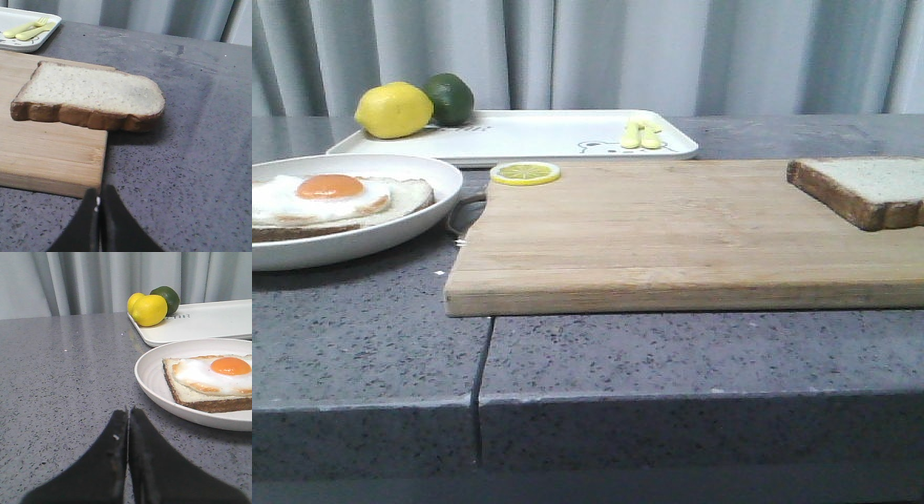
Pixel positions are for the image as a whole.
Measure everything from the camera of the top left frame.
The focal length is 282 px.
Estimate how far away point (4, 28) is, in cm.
54.5
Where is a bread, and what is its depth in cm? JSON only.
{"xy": [90, 96], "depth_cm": 26.7}
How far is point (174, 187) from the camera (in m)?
0.221
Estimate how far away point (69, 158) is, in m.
0.211
